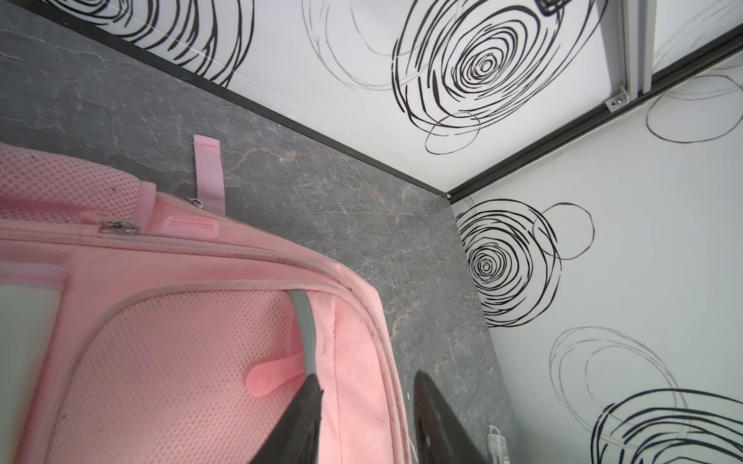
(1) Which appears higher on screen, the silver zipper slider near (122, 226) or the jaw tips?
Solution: In the picture, the silver zipper slider near (122, 226) appears higher than the jaw tips.
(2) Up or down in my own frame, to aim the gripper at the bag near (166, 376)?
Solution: In the end effector's frame, pointing straight at the bag near (166, 376) requires the gripper to move down.
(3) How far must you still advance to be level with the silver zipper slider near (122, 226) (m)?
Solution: Looks like 0.085 meters.
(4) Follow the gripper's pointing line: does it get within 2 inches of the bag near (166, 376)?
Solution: No.
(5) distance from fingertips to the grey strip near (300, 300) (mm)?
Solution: That's about 80 millimeters.
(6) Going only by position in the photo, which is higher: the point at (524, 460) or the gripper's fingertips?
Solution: In the photo, the gripper's fingertips appear higher than the point at (524, 460).
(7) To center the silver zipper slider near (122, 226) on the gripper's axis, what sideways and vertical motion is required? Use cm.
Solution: The gripper should go 14.9 centimeters to the left and 2.2 centimeters up.
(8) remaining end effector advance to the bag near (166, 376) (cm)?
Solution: About 2.2 centimeters.
